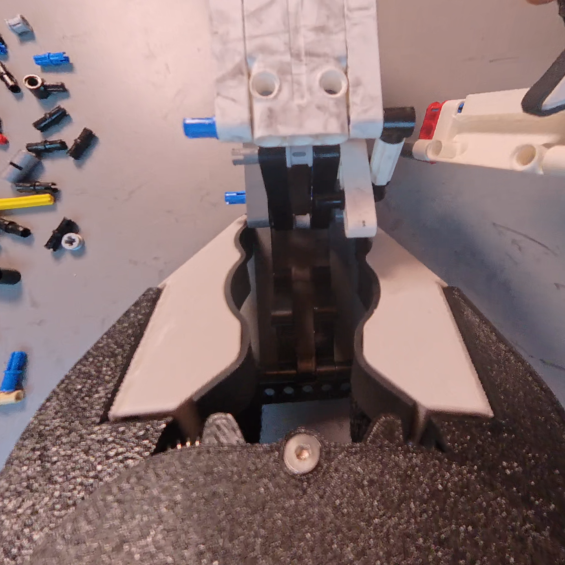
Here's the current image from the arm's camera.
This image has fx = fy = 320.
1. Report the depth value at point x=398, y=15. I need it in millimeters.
154
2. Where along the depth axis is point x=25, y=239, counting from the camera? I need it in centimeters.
15.9
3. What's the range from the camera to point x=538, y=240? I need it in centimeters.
14.4
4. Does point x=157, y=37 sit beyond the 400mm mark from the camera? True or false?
False.
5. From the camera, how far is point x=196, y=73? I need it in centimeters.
15.9
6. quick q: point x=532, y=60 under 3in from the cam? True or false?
False.
